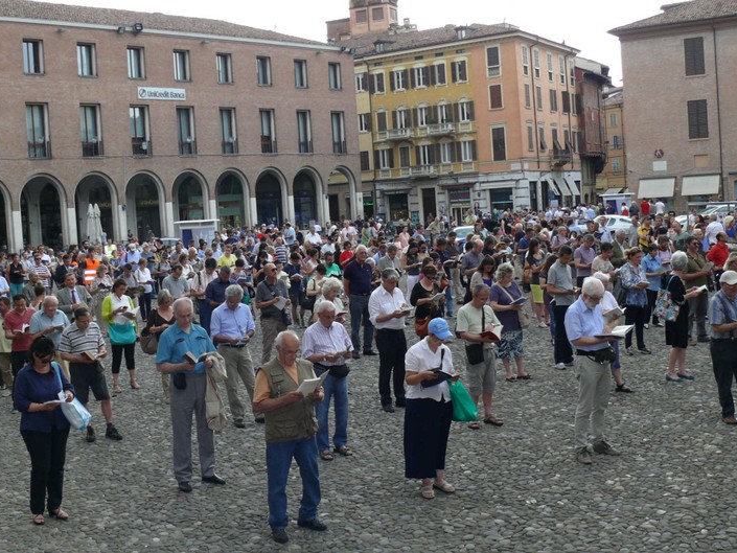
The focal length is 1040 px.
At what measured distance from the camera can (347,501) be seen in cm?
902

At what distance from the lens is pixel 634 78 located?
5337 centimetres

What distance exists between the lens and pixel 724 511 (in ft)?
26.8

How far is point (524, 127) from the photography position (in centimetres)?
6772

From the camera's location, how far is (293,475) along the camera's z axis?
33.0 ft

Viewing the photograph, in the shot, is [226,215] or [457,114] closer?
[226,215]

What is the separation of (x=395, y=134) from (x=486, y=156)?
6.76 m

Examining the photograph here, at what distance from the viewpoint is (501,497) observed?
29.3 ft

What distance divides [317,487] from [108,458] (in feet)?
11.8

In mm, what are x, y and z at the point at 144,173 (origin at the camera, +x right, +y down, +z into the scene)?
(-11140, -5154, 52077)

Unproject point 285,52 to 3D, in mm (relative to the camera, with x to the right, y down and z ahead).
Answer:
(-4515, -12233, 57108)

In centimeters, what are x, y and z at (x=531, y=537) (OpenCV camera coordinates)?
(123, 197, 787)

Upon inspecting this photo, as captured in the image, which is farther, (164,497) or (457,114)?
(457,114)

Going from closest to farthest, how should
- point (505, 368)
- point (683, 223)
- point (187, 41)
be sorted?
point (505, 368) < point (683, 223) < point (187, 41)

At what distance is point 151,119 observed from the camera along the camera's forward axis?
51761mm

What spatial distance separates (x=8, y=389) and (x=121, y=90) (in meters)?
37.1

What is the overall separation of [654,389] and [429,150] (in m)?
58.3

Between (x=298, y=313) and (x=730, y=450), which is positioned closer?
(x=730, y=450)

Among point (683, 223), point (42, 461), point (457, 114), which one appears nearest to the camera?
point (42, 461)

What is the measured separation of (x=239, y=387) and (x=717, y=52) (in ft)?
142

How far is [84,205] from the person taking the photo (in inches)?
2097

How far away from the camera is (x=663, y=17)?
173 ft

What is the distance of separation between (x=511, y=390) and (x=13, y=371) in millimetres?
6840
